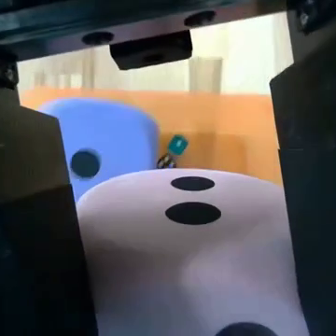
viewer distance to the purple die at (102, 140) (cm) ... 19
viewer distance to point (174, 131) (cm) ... 28
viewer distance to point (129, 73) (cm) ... 29
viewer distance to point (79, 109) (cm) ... 19
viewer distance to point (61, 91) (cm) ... 28
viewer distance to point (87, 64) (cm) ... 29
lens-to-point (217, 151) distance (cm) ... 29
